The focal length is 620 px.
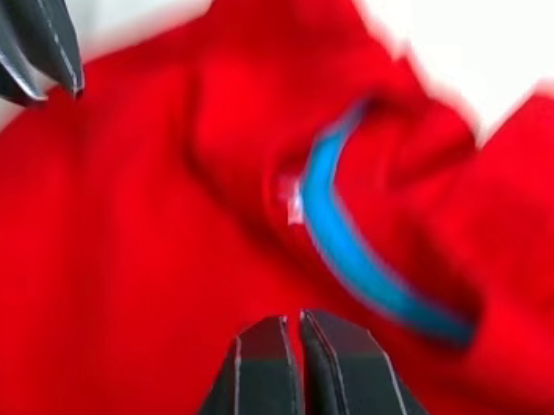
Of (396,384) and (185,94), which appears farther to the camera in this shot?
(185,94)

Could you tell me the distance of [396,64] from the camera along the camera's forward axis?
0.240 meters

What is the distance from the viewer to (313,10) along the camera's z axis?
0.246 metres

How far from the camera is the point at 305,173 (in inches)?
8.27

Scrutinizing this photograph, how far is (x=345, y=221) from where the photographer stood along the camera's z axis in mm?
197

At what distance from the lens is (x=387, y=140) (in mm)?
219

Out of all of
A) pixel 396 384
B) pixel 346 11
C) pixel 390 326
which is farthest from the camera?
pixel 346 11

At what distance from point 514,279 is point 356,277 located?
0.046m

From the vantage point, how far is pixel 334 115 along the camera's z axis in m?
0.224

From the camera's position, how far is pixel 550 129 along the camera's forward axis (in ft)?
0.700

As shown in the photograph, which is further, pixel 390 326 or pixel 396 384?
pixel 390 326

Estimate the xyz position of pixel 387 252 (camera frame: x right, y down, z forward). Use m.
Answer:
(0.034, 0.014, 0.190)

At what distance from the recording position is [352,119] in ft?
0.736

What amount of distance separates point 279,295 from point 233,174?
46mm

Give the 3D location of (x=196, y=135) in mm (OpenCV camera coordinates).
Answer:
(-29, -25, 222)

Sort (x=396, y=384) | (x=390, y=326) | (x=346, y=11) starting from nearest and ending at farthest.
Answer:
(x=396, y=384)
(x=390, y=326)
(x=346, y=11)

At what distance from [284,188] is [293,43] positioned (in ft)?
0.238

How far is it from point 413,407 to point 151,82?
0.196m

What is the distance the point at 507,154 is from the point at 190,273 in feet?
0.368

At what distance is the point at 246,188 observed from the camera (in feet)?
0.680

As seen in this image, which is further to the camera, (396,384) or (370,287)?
(370,287)

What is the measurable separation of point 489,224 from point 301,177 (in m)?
0.062

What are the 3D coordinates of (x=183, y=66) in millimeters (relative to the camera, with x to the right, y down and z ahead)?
(-37, -55, 248)
